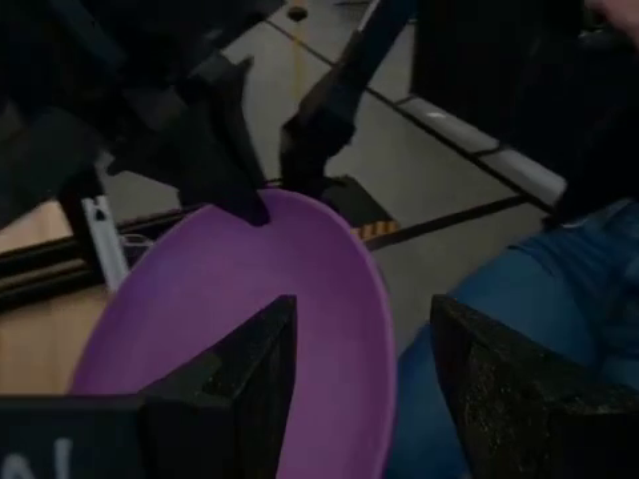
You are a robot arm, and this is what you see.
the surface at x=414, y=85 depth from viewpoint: 112.3 inches.
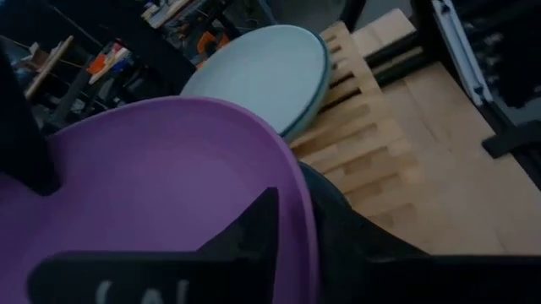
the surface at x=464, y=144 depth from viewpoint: 13.9 inches.
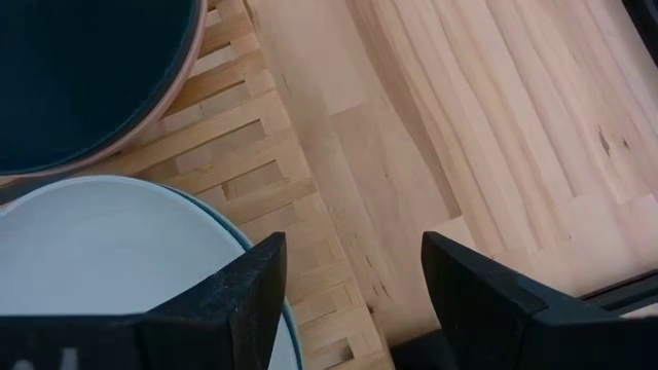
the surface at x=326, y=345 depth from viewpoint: 7.2 inches.
